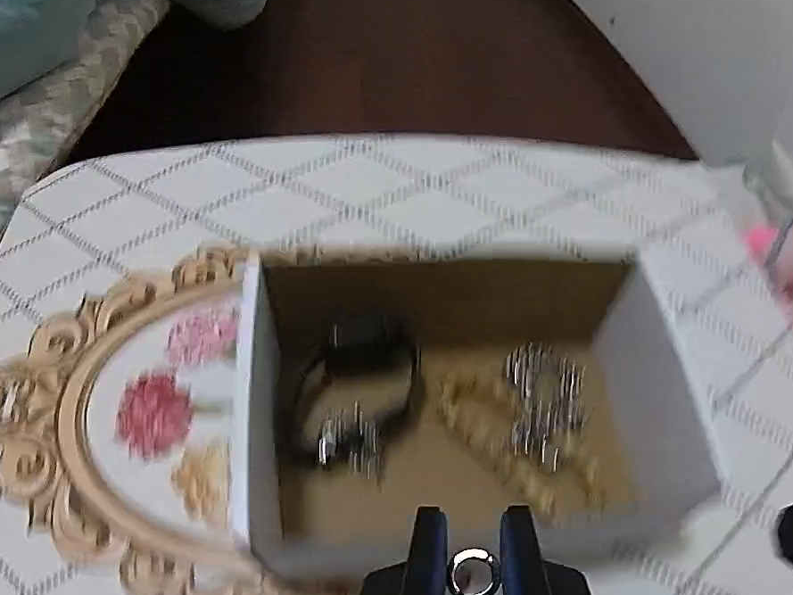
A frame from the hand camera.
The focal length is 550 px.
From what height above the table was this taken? 9.3 inches
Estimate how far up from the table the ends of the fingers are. 4.3 inches
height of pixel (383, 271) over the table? 2.4 inches
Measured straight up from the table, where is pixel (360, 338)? 1.2 inches
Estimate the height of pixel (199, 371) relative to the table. 0.0 inches
